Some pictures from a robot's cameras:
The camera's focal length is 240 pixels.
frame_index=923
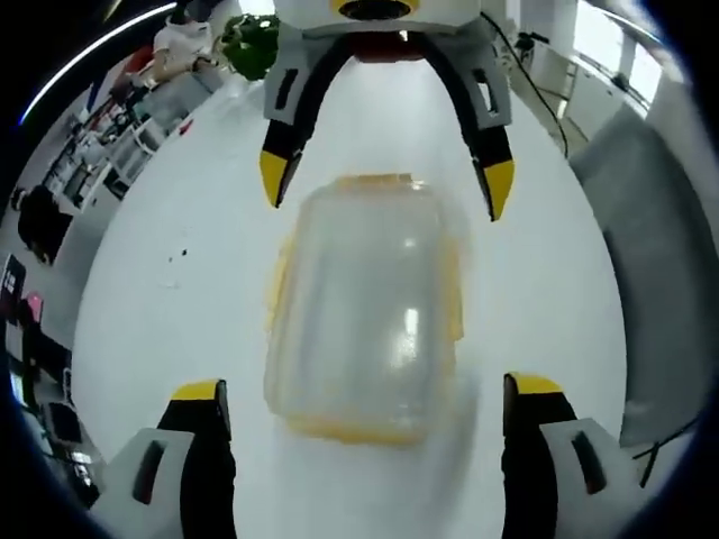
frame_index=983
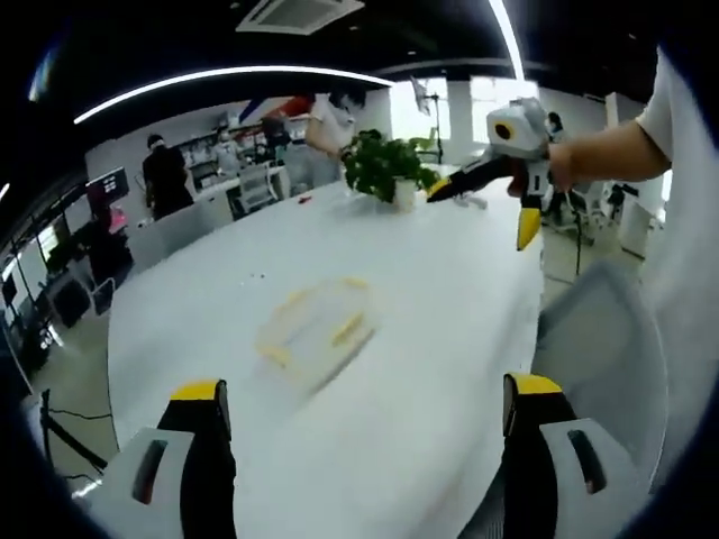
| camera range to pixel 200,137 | 343.7 centimetres. |
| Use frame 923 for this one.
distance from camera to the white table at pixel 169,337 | 22.3 centimetres. |
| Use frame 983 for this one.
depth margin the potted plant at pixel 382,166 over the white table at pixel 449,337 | 39.6 centimetres. |
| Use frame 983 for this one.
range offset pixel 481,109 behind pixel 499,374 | 381.5 centimetres. |
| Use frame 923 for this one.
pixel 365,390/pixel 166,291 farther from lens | Pixel 166,291. |
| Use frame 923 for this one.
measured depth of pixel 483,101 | 9.7 centimetres. |
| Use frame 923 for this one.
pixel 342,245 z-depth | 24.1 centimetres. |
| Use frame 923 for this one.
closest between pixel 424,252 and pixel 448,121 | Pixel 424,252. |
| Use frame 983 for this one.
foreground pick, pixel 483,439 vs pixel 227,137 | Pixel 483,439. |
